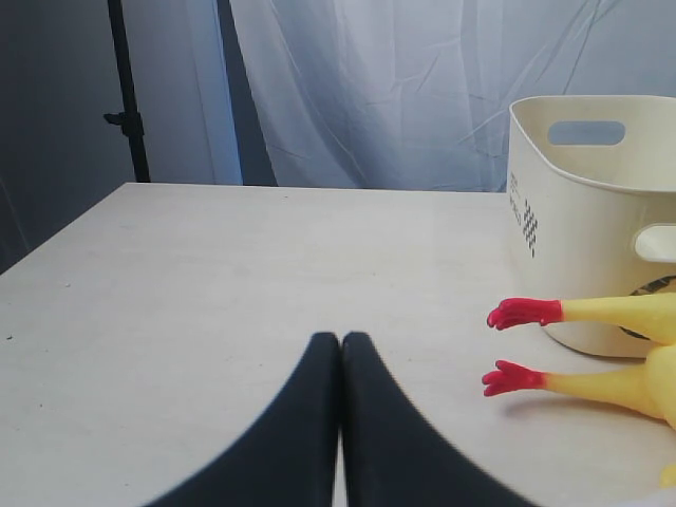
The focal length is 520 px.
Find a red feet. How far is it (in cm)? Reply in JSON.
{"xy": [510, 377], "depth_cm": 34.5}
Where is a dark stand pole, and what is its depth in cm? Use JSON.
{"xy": [130, 121], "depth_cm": 80.7}
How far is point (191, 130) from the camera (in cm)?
110.8
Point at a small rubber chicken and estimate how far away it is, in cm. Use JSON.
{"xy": [644, 388], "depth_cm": 32.9}
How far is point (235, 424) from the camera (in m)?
0.36
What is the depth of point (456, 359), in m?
0.40
